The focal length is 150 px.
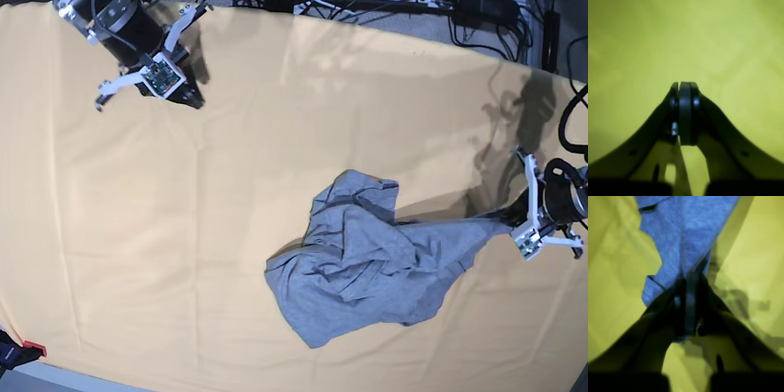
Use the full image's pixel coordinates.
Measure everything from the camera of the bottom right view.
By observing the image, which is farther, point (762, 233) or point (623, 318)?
point (623, 318)

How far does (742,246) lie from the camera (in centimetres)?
19.3

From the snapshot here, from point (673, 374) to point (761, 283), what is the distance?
0.208 m

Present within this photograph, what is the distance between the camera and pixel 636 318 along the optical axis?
0.862 feet

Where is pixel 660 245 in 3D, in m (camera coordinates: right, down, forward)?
(-0.036, -0.068, 0.208)

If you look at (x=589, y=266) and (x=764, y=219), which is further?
(x=589, y=266)

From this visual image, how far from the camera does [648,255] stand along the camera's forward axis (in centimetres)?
23.5

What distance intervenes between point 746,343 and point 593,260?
0.300 metres

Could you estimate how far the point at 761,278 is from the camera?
0.630ft

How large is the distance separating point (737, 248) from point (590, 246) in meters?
0.254

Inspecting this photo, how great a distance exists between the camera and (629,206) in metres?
0.235

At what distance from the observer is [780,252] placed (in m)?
0.180

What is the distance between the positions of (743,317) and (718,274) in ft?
0.232

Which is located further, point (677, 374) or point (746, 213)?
point (677, 374)

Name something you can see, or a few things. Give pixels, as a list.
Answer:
- t-shirt (679, 237)

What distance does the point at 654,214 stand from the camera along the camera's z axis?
0.209 metres

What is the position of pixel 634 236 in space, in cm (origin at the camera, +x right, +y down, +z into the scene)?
(-8.2, -9.2, 23.9)

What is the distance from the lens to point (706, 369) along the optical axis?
23.4 centimetres
